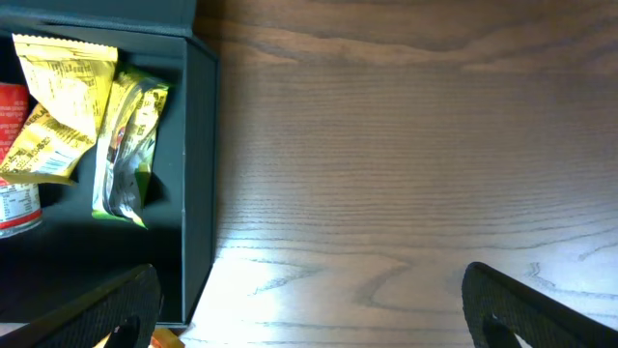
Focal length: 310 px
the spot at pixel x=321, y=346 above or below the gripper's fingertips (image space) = below
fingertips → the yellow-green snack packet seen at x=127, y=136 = 19 cm
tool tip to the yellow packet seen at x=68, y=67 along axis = 13 cm
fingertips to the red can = 23 cm
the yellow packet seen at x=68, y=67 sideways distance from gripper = 15 cm left
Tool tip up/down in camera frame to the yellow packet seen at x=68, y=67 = up
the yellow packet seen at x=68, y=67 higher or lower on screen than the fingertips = higher
